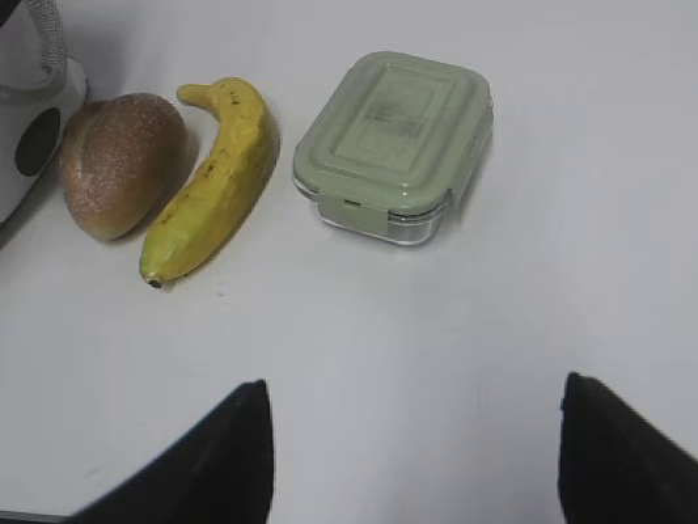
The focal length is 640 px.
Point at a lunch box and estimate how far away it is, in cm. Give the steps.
Pixel: (392, 144)
Opposite edges: (322, 108), (471, 183)
Span in the image = √((471 - 322)² + (183 - 108)²) = 167 px
True span ≈ 11.1 cm
Depth = focal length × true span / span in the image = 640 × 11.1 / 167 = 42.5 cm
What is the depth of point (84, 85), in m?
0.485
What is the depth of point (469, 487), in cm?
34.1
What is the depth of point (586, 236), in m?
0.438
